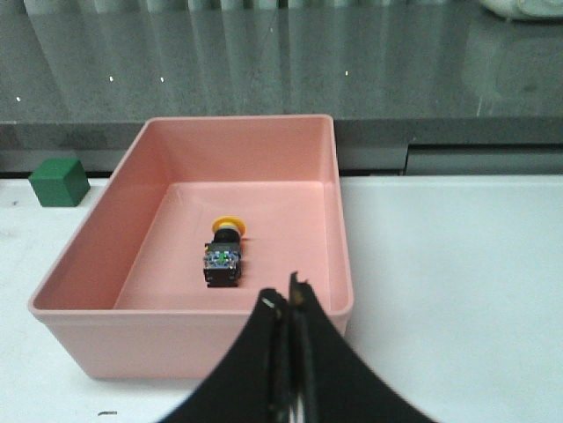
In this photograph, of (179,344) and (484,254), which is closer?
(179,344)

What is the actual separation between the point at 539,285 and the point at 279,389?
0.459m

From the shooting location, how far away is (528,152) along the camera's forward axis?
588 mm

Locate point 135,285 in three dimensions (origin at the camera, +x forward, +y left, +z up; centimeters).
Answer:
(46.5, 15.4, -9.0)

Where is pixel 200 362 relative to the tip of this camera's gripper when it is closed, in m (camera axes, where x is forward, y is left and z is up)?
(0.238, 0.067, -0.099)

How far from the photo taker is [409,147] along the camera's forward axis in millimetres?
594

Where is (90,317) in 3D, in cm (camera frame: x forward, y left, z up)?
(31.6, 13.6, -8.4)

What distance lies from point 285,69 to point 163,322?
1.711 ft

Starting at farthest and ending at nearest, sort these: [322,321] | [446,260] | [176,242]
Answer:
[176,242] → [446,260] → [322,321]

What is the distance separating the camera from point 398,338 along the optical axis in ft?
1.319

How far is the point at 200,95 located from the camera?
0.648 metres

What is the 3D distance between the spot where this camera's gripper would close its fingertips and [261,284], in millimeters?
350

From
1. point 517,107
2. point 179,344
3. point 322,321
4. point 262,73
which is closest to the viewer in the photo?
point 322,321

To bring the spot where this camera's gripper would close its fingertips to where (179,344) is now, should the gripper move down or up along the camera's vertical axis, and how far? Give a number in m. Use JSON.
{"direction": "down", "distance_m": 0.078}

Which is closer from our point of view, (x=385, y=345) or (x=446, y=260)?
(x=385, y=345)

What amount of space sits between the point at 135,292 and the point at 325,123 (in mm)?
301

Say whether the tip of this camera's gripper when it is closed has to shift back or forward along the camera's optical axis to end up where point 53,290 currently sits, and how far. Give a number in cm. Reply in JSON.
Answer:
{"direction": "forward", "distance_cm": 23.1}

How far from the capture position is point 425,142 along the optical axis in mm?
579

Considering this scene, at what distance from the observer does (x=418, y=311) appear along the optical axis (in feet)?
1.397

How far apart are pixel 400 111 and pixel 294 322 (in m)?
0.529

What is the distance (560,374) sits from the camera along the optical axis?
36.8cm

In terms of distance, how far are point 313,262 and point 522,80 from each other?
436 mm

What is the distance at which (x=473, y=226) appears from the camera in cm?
52.0

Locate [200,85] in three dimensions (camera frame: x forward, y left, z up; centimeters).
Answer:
(68.0, 12.3, 18.0)

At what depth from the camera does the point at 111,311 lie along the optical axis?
12.33 inches

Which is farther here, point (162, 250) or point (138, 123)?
point (138, 123)

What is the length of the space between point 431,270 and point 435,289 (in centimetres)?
2.6
